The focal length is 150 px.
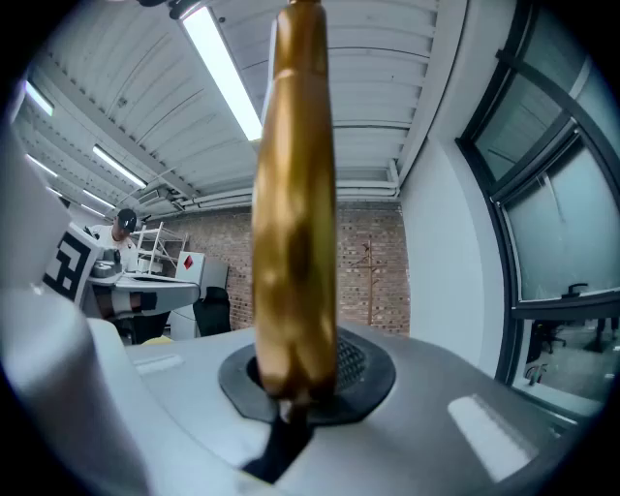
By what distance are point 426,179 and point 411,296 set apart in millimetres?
1311

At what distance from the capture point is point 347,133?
4.198 feet

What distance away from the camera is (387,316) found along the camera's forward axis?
5.039 feet

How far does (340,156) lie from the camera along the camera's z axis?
1.601 meters

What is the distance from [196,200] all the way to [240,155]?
48.47 inches

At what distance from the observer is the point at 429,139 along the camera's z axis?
958 mm

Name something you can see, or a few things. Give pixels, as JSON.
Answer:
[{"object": "hanger", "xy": [295, 195]}]

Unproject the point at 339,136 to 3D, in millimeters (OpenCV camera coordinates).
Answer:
(265, -1155, 1327)

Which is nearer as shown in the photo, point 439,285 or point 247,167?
point 439,285

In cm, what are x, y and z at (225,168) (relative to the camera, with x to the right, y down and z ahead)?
(-132.4, -114.7, 182.9)

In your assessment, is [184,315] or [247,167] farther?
[247,167]

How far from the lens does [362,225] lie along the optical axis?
186.1 cm

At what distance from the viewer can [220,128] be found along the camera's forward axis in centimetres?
119.3

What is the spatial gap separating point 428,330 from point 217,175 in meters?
3.410

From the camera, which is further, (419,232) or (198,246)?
(198,246)

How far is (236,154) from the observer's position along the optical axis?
159.5 centimetres

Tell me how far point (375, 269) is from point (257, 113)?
1966 millimetres

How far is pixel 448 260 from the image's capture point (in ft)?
3.020
